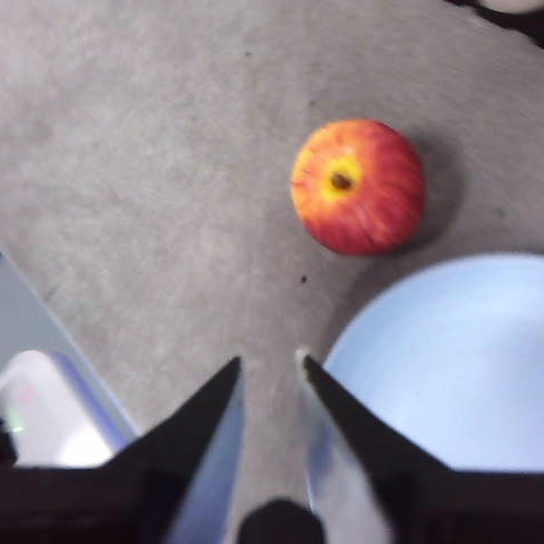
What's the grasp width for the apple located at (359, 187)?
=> 7.1cm.
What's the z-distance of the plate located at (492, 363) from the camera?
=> 27.2cm.
